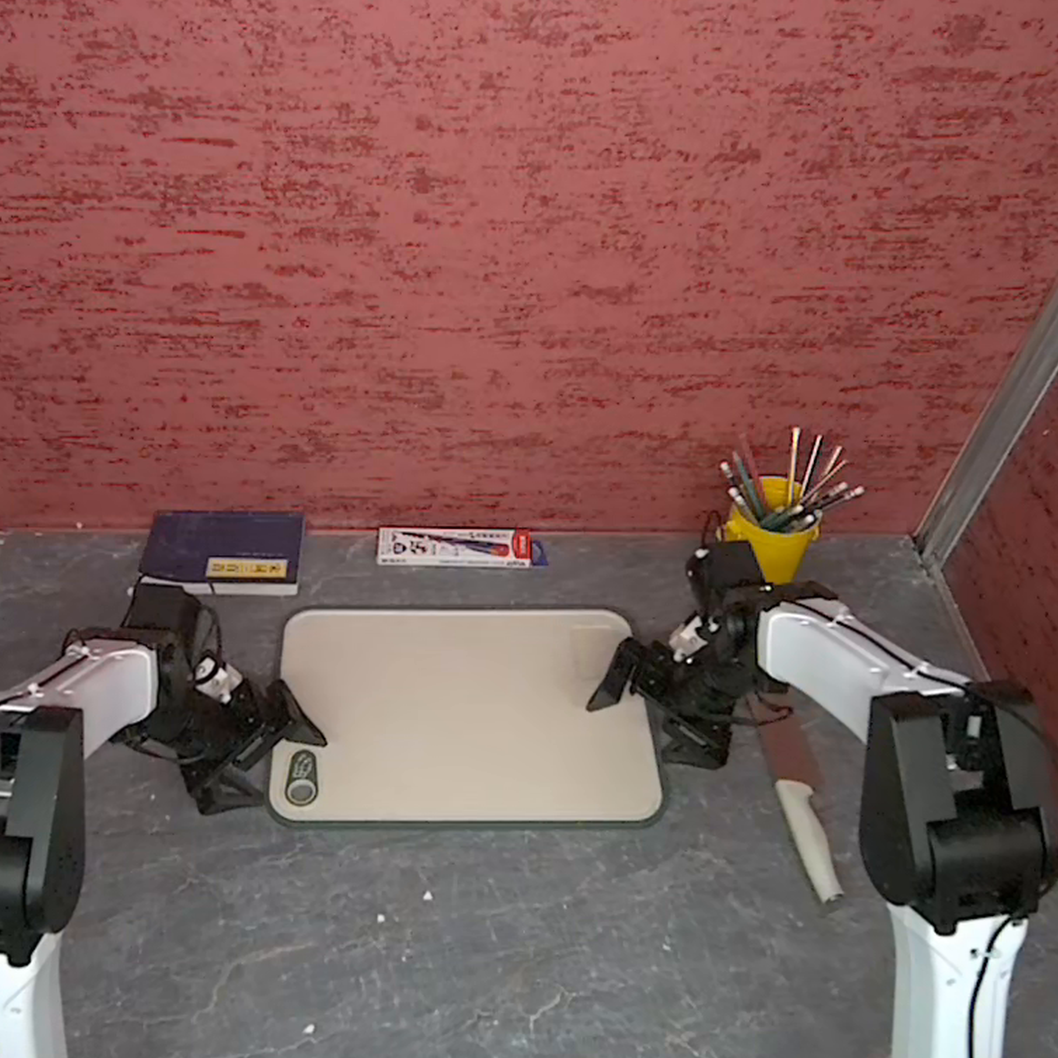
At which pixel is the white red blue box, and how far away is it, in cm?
(424, 546), 120.3 cm
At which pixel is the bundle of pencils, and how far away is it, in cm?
(815, 479), 110.6 cm
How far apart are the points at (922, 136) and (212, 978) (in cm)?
97.0
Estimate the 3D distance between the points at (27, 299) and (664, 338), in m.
0.649
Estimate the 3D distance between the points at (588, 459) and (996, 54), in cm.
52.2
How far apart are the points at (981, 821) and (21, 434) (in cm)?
101.9
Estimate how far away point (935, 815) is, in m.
0.588
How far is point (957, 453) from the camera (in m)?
1.174
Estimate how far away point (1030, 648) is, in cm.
109.3
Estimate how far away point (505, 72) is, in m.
0.850
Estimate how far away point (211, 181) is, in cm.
92.6
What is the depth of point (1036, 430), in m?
1.093
